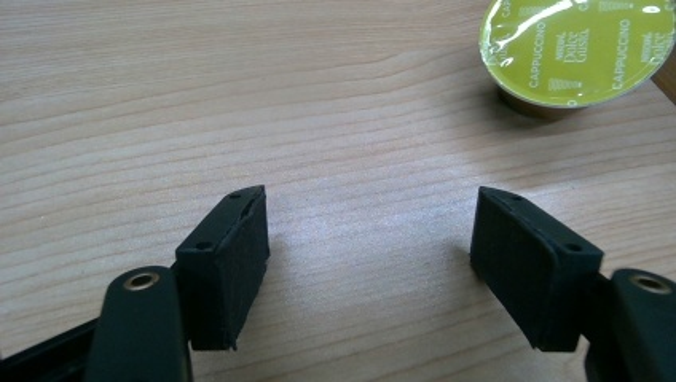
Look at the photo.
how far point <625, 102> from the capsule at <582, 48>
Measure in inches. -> 2.0
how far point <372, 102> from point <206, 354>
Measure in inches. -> 4.2
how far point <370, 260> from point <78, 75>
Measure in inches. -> 5.8
